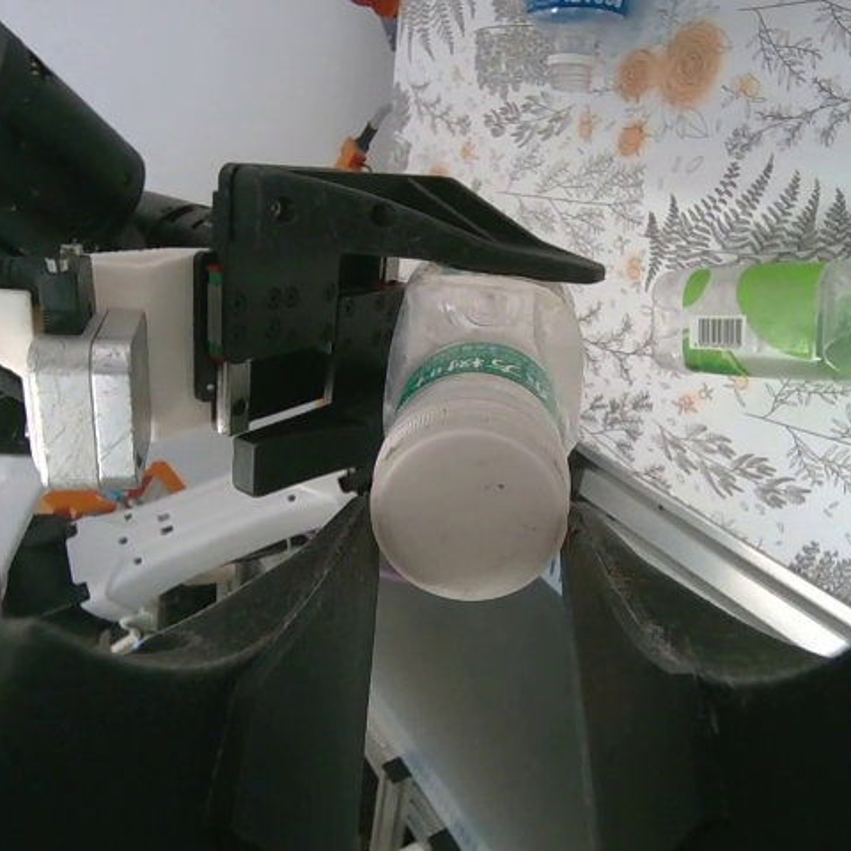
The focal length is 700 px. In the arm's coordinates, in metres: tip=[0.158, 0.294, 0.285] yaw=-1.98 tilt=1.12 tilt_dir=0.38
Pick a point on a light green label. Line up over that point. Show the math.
Light green label: pixel (809, 320)
Spot straight below the gripper: (473, 512)
Offset right in the image ≈ -0.055 m, ignoring height (the point only appears right of the landing spot because of the viewpoint)
Offset up in the image ≈ 0.037 m
Image right, in the arm's axes = (cos(yaw), sin(yaw)) = (cos(-1.98), sin(-1.98)) = (-0.398, -0.917)
Image up, in the arm's axes = (-sin(yaw), cos(yaw)) = (0.917, -0.398)
Move = offset right × image right + offset up × image up = -0.055 × (-0.398, -0.917) + 0.037 × (0.917, -0.398) = (0.056, 0.036) m
New position = tip + move = (0.158, 0.294) + (0.056, 0.036) = (0.214, 0.330) m
Distance to move = √(0.056² + 0.036²) = 0.067 m
Already lined up (within 0.02 m)? 0.067 ≥ 0.02, so no
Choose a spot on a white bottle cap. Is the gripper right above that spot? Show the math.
White bottle cap: pixel (465, 515)
Spot straight below the gripper: (473, 512)
Offset right in the image ≈ 0.010 m
Offset up in the image ≈ 0.004 m
Image right, in the arm's axes = (cos(yaw), sin(yaw)) = (cos(-1.98), sin(-1.98)) = (-0.398, -0.917)
Image up, in the arm's axes = (-sin(yaw), cos(yaw)) = (0.917, -0.398)
Move = offset right × image right + offset up × image up = 0.010 × (-0.398, -0.917) + 0.004 × (0.917, -0.398) = (0.000, -0.011) m
New position = tip + move = (0.158, 0.294) + (0.000, -0.011) = (0.158, 0.283) m
Distance to move = √(0.000² + (-0.011)²) = 0.011 m
Lined up (within 0.02 m)? 0.011 < 0.02, so yes
